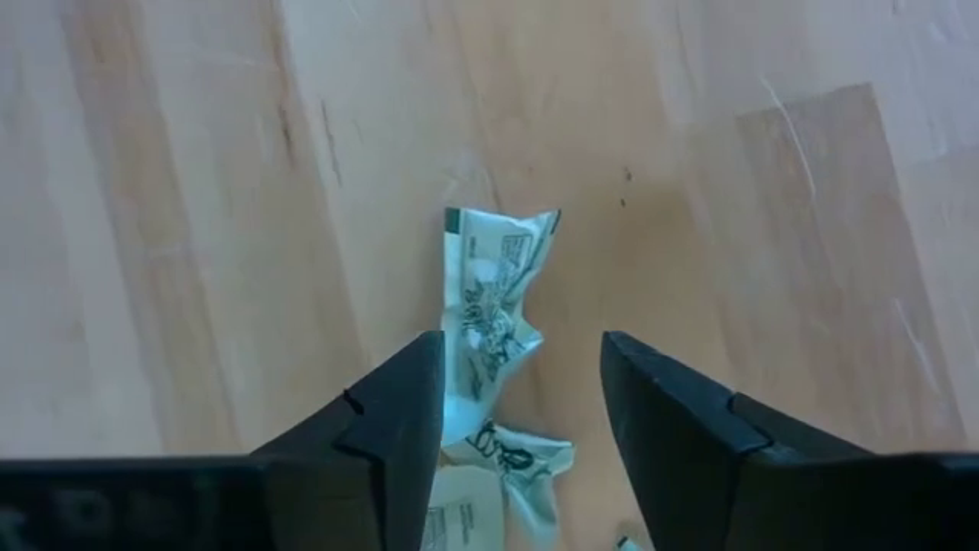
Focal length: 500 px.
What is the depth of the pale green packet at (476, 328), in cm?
12.4
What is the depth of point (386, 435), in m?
0.063
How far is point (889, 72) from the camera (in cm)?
10.9
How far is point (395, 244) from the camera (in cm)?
13.1
